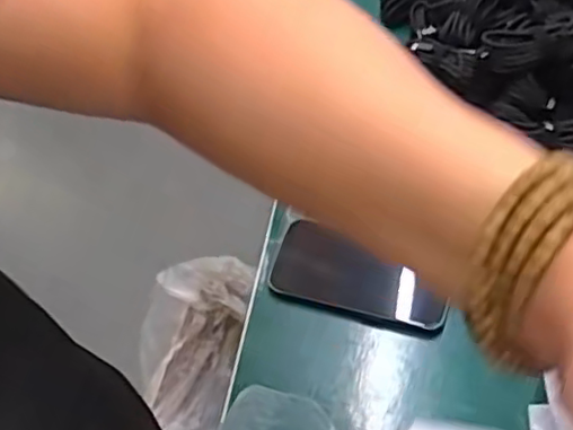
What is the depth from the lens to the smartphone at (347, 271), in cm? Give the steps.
Opposite edges: (276, 254), (445, 318)
True size across the view ≈ 15.4 cm
Apparent size = √((445 - 276)² + (318 - 254)²) = 181 px
Focal length ≈ 710 px
Depth = focal length · true size / apparent size = 710 · 15.4 / 181 = 60.4 cm
